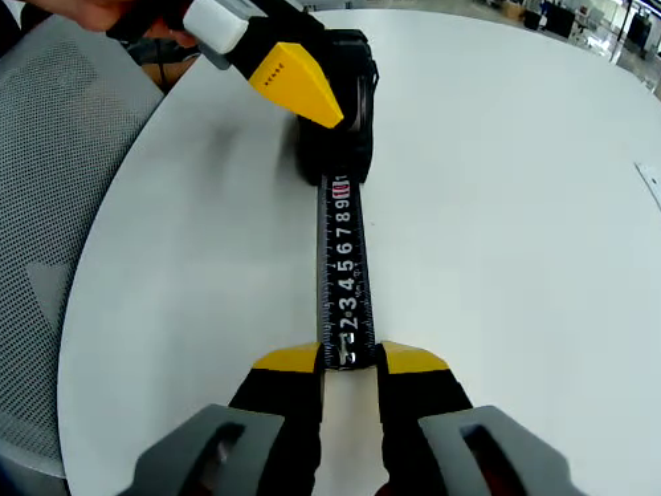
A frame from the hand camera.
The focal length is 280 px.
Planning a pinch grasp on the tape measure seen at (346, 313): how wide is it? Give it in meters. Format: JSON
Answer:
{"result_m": 0.023}
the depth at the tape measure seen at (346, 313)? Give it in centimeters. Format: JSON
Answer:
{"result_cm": 11.7}
